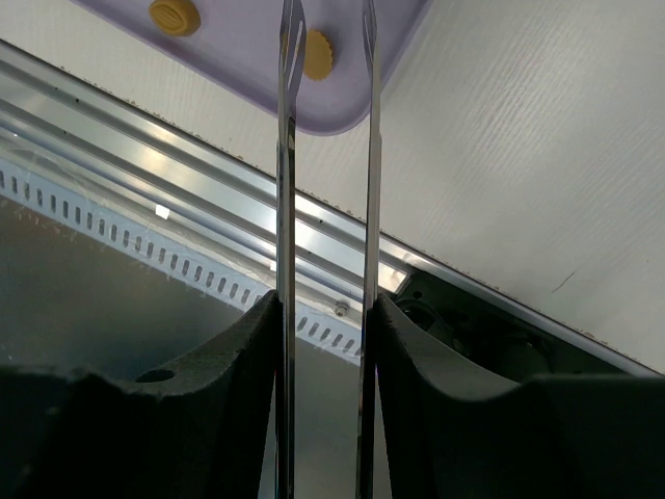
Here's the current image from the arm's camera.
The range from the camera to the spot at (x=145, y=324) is 392 millimeters.
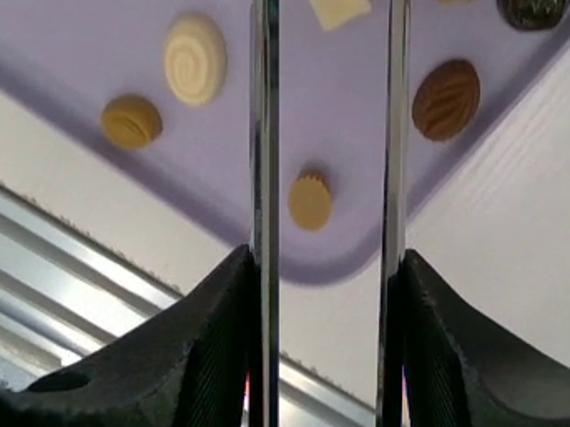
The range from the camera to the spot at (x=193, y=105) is 290 millimeters.
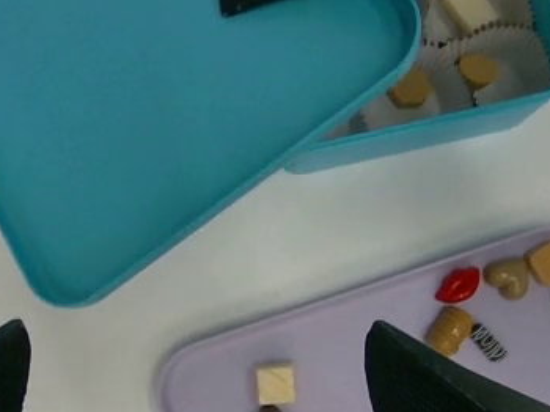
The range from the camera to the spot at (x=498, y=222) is 433 millimeters.
